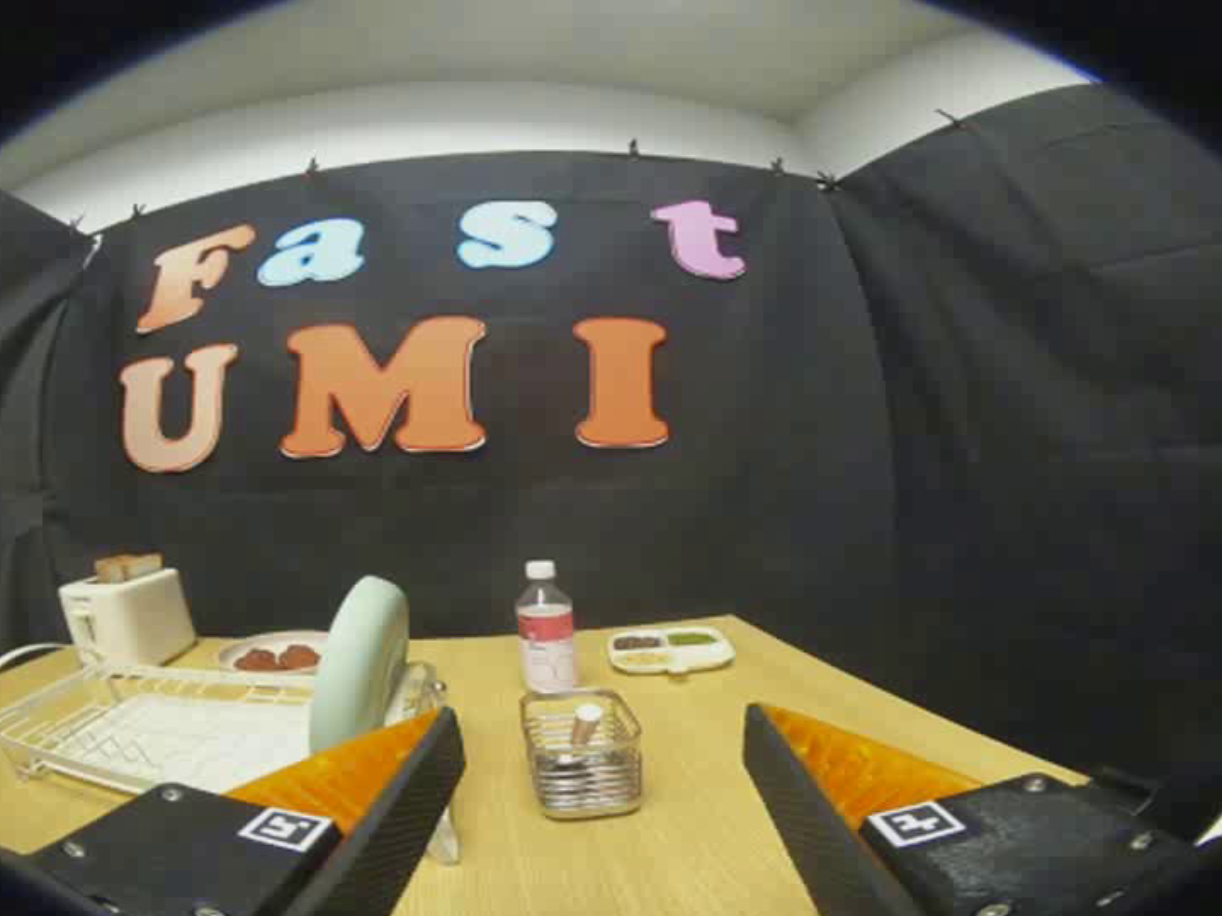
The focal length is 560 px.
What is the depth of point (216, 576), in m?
0.791
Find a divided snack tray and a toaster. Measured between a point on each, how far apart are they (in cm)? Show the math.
Divided snack tray: at (672, 650), depth ≈ 69.1 cm
Toaster: at (128, 612), depth ≈ 52.4 cm
Offset across the image ≈ 69.9 cm
Depth offset = 69.1 - 52.4 = 16.7 cm
Total distance = √(offset across the image² + depth offset²) = √(69.9² + 16.7²) = 71.9 cm
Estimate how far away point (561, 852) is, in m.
0.297
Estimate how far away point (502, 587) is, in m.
0.853
